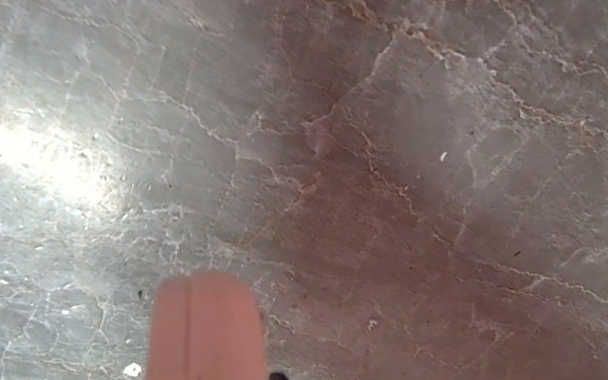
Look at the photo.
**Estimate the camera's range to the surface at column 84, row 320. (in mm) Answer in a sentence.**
That's 185 mm.

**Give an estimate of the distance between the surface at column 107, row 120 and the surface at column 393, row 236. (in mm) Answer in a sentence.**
It's about 118 mm.

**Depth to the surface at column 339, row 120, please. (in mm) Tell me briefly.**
170 mm or so.

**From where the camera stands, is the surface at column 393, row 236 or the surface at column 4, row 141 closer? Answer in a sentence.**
The surface at column 4, row 141 is closer to the camera.

